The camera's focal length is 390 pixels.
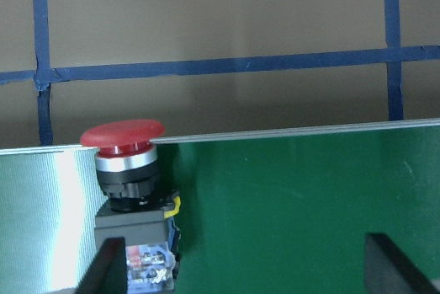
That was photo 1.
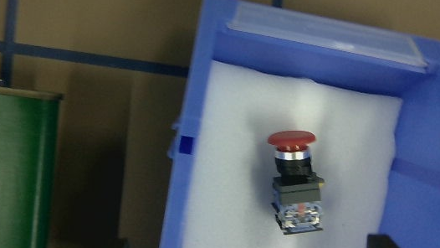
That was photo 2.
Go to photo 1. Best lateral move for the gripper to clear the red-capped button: right.
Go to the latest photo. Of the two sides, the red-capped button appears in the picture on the right.
